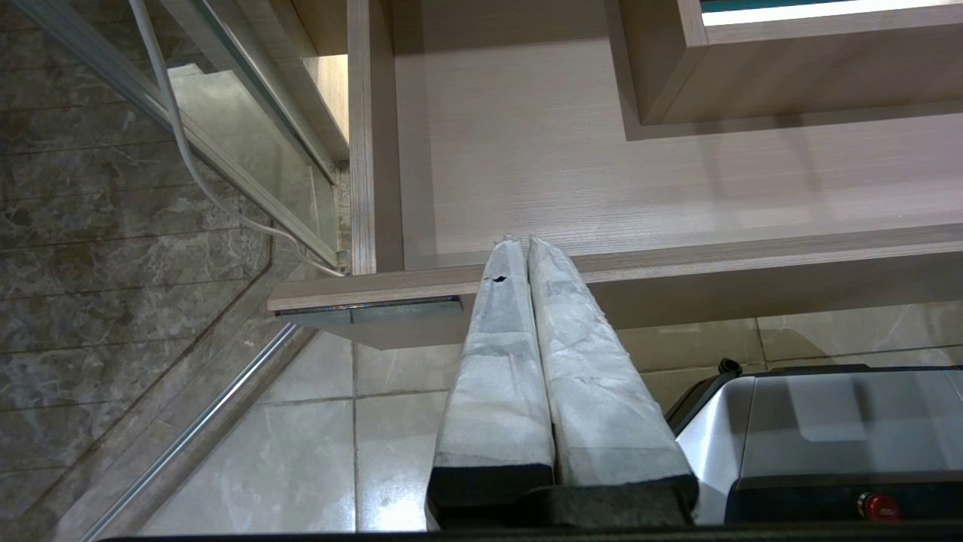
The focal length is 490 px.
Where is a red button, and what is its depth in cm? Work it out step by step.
Location: (877, 505)
Edge pixels: (859, 506), (899, 508)
Size in pixels = sqrt((899 - 859)^2 + (508 - 506)^2) = 40 px
Actual size: about 3.3 cm
Distance from the camera = focal length * actual size / size in pixels = 490 * 3.3 / 40 = 40.4 cm
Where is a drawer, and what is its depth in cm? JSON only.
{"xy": [773, 215], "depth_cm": 48.4}
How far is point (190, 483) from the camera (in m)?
0.674
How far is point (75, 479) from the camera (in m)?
0.665
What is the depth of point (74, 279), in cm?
73.1
